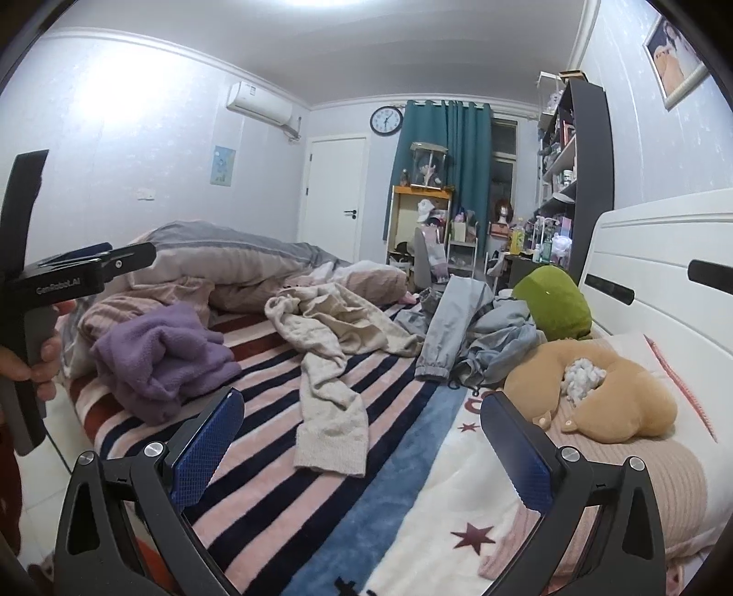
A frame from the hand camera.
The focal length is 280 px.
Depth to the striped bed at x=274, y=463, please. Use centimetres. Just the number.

33.9

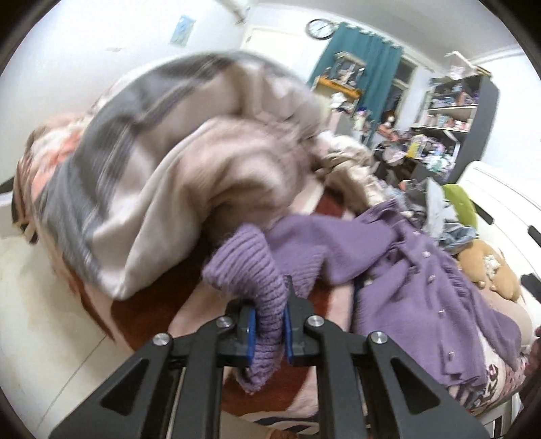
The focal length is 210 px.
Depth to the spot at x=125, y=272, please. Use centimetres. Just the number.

16.0

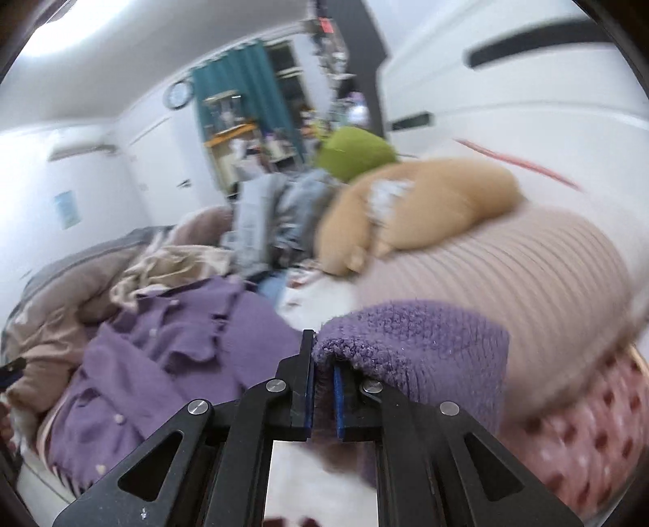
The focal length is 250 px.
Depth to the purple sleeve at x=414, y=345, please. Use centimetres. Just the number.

9.9

